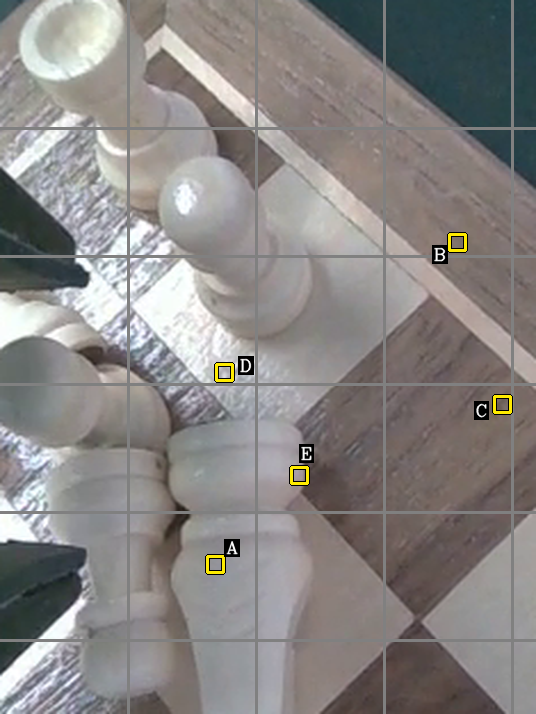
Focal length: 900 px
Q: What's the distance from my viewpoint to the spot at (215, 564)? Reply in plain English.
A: From the lens, the spot at (215, 564) is about 0.101 m away.
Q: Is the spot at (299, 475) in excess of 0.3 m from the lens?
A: No
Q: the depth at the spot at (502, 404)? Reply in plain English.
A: Seen from the camera, the spot at (502, 404) lies at a depth of 0.112 m.
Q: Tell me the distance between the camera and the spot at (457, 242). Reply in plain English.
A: The camera is separated from the spot at (457, 242) by 0.121 m.
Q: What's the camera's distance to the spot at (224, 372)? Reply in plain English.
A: The camera depth at the spot at (224, 372) is 0.123 m.
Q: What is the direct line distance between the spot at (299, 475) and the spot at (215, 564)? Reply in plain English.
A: The straight-line distance between the spot at (299, 475) and the spot at (215, 564) is 0.015 m.
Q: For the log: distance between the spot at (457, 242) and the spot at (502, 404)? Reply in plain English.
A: The 3D distance between the spot at (457, 242) and the spot at (502, 404) comes to 0.023 m.
